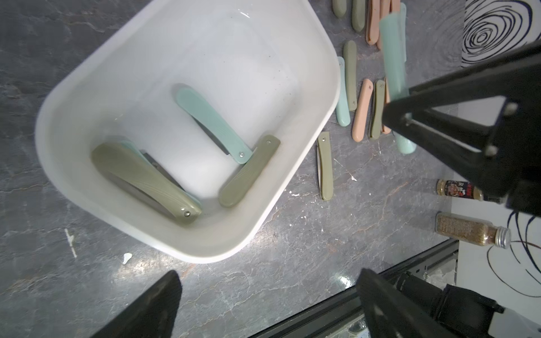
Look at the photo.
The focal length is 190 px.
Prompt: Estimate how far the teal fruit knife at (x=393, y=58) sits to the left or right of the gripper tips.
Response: right: 8.4 centimeters

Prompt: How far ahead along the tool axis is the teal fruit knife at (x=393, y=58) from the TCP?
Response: 8.3 centimeters

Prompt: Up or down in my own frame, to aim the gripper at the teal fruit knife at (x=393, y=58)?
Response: up

